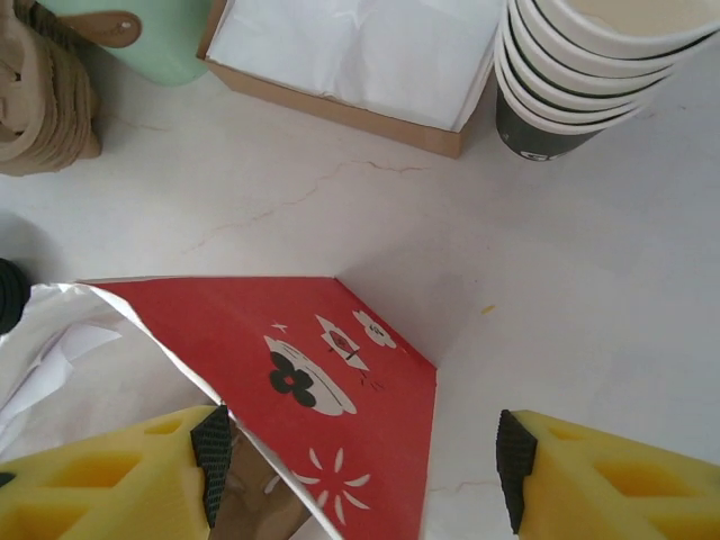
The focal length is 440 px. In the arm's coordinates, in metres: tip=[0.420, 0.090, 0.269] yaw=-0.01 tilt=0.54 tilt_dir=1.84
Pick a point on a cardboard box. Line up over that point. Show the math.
Cardboard box: pixel (446, 143)
Going straight down, the gripper lands at: (414, 329)
Error right in the image ≈ 0.023 m
Error up in the image ≈ 0.134 m
Image right, in the arm's axes = (cos(yaw), sin(yaw)) = (cos(-0.01), sin(-0.01)) = (1.000, -0.010)
Image up, in the arm's axes = (-sin(yaw), cos(yaw)) = (0.010, 1.000)
Move = error right * image right + error up * image up = 0.023 * (1.000, -0.010) + 0.134 * (0.010, 1.000) = (0.024, 0.134) m
New position = tip + move = (0.420, 0.090) + (0.024, 0.134) = (0.444, 0.224) m
Distance to move = sqrt(0.024^2 + 0.134^2) = 0.136 m
Lined up to begin with (within 0.02 m)? 0.136 >= 0.02, so no
